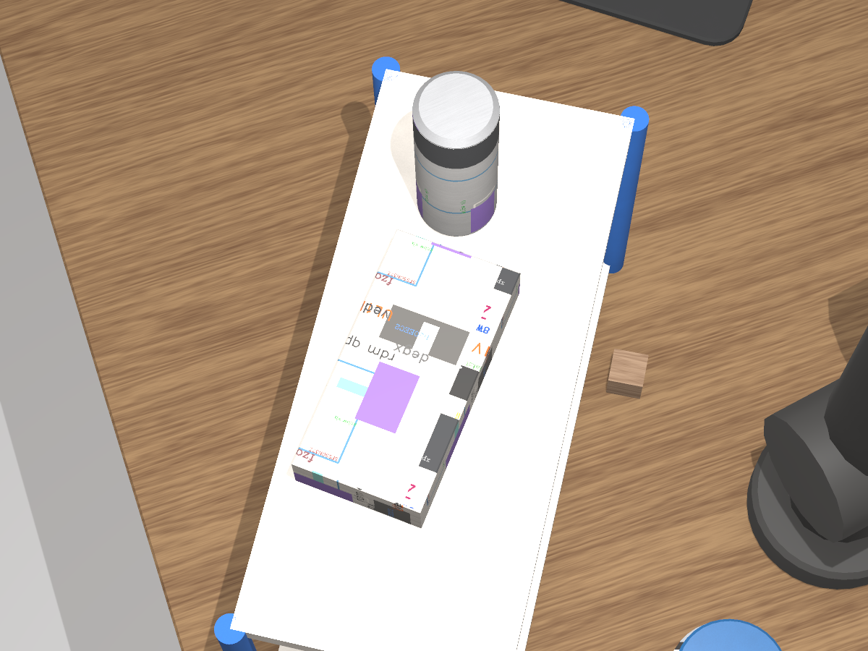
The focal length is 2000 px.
Operator: Which one is closer up, the box at (x=407, y=378) or the block at (x=627, y=373)?
Robot: the box
Operator: Quick one: depth of the spot at (x=334, y=236)?
Robot: 5.2 ft
Operator: Need depth of the can at (x=456, y=152) from the camera.
Robot: 4.0 ft
Operator: Could you figure out which of the spot at (x=484, y=108) and the spot at (x=557, y=39) is farther away?
Robot: the spot at (x=557, y=39)
Operator: What's the camera depth reading for the spot at (x=58, y=624)?
Robot: 7.8 ft
Operator: Not the pixel distance, the real one: how far is the can at (x=456, y=152) from the block at (x=627, y=373)?
Robot: 1.2 ft
Operator: Please report the distance between the lens and the spot at (x=506, y=81).
Robot: 5.4 ft
